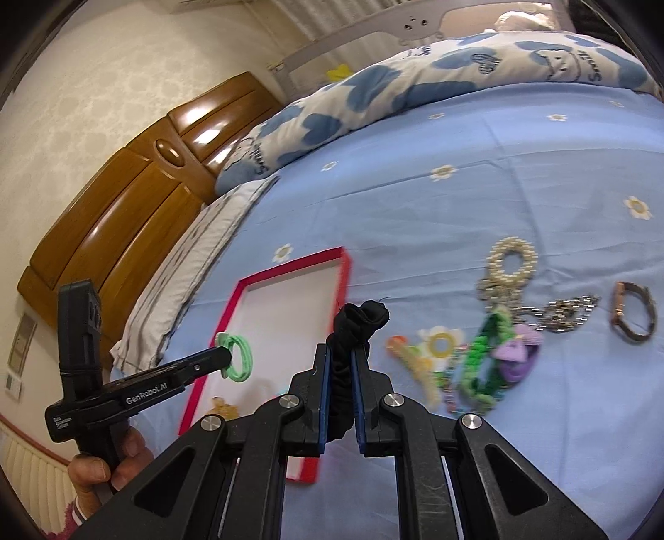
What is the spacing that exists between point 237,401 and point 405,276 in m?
0.258

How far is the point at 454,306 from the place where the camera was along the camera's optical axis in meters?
0.231

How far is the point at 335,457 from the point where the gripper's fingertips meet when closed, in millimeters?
127

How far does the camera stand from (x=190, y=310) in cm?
53.7

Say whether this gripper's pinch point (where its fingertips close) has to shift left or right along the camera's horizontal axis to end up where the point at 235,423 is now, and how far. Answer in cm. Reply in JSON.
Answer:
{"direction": "left", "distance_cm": 3.3}

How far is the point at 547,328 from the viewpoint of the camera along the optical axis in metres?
0.162

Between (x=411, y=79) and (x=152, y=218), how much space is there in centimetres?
105.4

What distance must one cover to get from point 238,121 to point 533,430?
1.605 meters

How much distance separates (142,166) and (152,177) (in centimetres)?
7.7

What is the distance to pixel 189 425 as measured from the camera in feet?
0.885

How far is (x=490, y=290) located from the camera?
21.4 cm

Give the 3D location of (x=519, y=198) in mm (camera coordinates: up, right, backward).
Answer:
(111, 233, -254)

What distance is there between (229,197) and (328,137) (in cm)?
38.5

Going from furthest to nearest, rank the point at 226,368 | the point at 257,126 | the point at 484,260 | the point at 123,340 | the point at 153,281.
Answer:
the point at 257,126, the point at 153,281, the point at 123,340, the point at 484,260, the point at 226,368

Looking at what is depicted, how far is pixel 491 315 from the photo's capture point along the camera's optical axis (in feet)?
0.619

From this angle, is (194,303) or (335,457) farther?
(194,303)

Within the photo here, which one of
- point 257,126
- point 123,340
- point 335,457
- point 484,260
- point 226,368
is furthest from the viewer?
point 257,126

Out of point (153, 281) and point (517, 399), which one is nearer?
point (517, 399)

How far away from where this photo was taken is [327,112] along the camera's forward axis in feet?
2.303

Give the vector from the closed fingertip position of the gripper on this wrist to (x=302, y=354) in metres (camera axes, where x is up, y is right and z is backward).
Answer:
(-0.043, -0.042, -0.158)

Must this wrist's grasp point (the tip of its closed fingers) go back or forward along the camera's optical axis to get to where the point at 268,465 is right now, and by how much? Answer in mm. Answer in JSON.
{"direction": "back", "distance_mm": 81}

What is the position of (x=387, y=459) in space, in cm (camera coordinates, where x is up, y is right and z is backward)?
(-13.8, 4.0, -16.6)

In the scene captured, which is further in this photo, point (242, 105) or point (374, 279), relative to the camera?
point (242, 105)

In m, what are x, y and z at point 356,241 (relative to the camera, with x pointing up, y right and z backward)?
(0.065, 0.028, -0.373)

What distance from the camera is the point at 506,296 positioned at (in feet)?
0.661

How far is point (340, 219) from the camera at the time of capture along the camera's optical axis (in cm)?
43.5

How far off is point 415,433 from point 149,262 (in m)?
1.059
